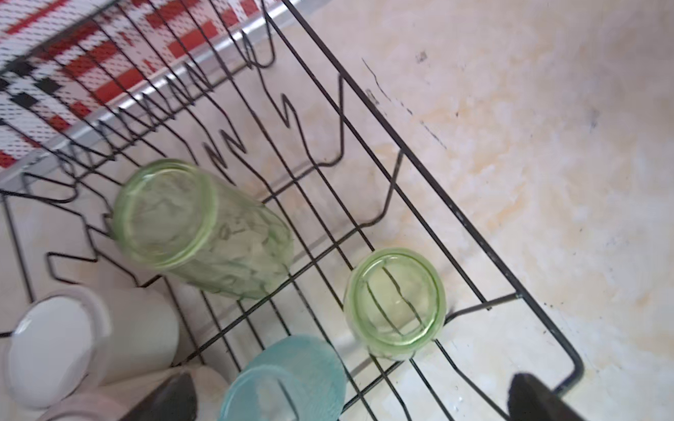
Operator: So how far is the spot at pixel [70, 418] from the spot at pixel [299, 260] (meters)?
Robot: 0.195 m
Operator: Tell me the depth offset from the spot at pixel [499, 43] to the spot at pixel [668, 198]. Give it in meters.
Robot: -0.069 m
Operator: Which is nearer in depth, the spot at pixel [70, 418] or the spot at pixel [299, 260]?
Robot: the spot at pixel [70, 418]
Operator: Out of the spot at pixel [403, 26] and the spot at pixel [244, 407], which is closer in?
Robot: the spot at pixel [244, 407]
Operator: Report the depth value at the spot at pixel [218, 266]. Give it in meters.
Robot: 0.223 m
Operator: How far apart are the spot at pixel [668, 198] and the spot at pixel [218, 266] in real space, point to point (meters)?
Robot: 0.404 m
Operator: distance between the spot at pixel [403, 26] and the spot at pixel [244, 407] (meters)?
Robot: 0.400 m
